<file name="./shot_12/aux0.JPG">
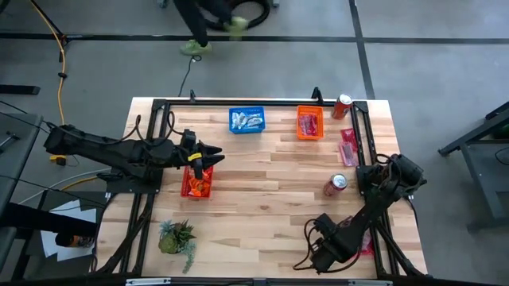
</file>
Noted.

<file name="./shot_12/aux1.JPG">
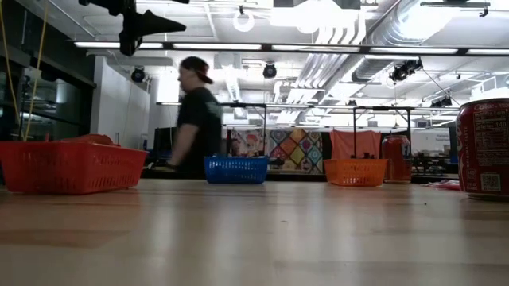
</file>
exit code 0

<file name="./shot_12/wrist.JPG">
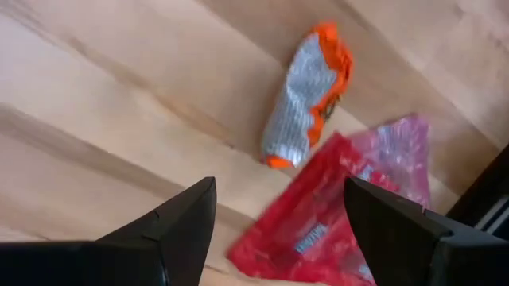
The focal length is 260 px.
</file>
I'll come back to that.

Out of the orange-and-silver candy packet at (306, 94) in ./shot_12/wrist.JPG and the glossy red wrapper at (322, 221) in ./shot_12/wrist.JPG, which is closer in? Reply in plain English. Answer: The orange-and-silver candy packet, I think.
